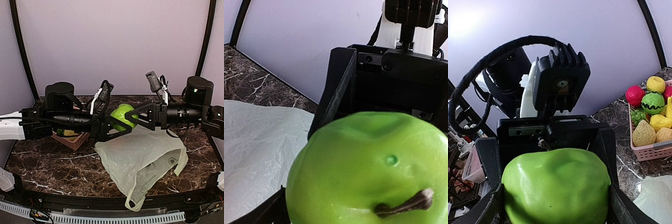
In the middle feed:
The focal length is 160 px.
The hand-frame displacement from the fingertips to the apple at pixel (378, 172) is 0 cm right, 5 cm up and 3 cm back.
